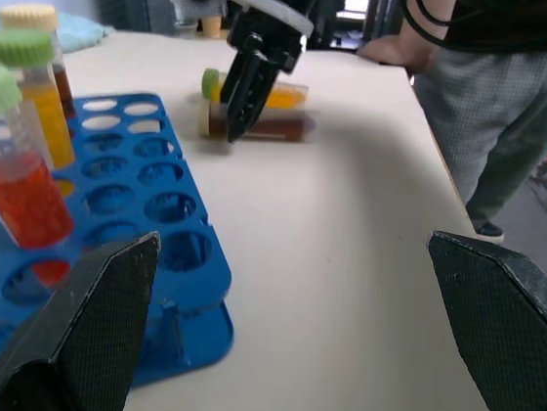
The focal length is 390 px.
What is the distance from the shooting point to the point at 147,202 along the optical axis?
216mm

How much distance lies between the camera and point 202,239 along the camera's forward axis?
19.6 cm

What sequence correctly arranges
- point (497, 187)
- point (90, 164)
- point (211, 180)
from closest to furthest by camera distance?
point (90, 164) < point (211, 180) < point (497, 187)

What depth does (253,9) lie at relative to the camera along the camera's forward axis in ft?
0.958

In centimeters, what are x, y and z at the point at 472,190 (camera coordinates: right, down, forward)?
(42.8, -3.2, 83.9)

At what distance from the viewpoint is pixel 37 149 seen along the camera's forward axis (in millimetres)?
172

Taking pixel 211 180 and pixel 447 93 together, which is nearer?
pixel 211 180

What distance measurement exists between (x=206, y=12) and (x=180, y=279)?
22.8 cm

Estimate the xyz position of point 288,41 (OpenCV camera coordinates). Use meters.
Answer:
(0.012, -0.131, 0.310)

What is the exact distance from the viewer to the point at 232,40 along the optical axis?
1.019 ft

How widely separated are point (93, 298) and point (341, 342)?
156 millimetres

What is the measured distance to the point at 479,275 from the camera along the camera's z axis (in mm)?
78

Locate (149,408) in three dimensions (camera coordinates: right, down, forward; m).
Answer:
(-0.054, 0.088, 0.161)

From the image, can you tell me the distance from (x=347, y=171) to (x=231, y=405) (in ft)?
0.721

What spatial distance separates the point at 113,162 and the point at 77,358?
0.712 feet

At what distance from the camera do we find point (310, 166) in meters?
0.333

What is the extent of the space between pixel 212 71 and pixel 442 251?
0.392 metres

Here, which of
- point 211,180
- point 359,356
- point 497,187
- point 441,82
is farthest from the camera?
point 497,187

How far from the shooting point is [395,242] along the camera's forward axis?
0.859 ft

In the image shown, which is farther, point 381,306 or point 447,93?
point 447,93

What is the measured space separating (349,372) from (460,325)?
11.1 centimetres

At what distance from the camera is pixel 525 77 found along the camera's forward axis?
69.0 centimetres
